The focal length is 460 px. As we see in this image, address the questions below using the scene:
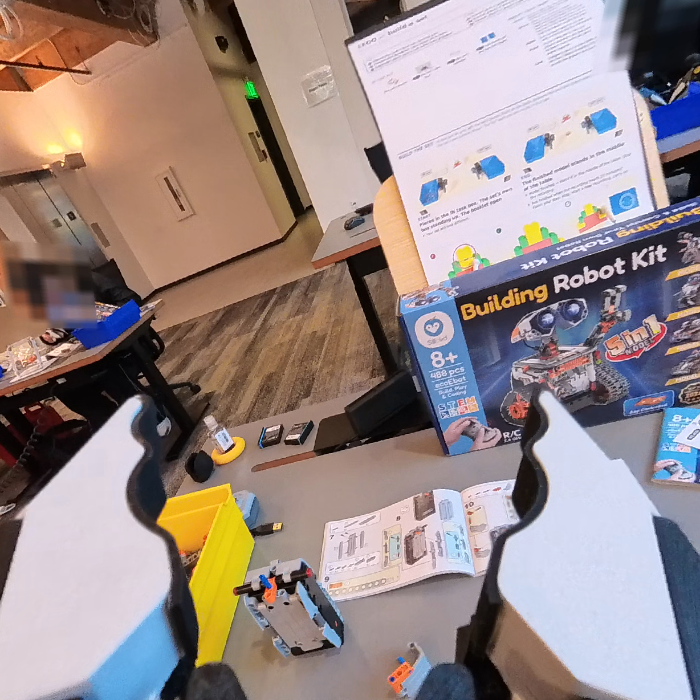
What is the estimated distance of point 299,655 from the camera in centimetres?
42.9

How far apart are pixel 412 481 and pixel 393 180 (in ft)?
1.281

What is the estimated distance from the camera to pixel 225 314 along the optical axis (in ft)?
16.203

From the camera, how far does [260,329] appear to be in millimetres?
4011

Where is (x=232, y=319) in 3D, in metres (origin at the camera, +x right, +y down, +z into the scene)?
(-1.161, -0.260, 4.643)

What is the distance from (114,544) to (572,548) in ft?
0.258

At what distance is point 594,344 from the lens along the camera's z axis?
526 mm

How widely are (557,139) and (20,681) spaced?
2.262ft

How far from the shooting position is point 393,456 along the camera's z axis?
670 millimetres

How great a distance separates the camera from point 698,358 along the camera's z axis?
0.523 meters

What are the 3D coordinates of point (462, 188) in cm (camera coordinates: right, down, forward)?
(14.1, -19.4, 62.0)

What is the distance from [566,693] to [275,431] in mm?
820

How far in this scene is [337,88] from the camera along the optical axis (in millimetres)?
4366

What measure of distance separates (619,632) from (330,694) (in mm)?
433

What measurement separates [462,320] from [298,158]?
4.400 m

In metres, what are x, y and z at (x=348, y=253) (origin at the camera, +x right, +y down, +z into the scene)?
(-0.009, -0.350, 1.861)

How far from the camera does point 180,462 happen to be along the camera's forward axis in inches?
95.46

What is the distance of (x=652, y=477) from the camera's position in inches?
18.61
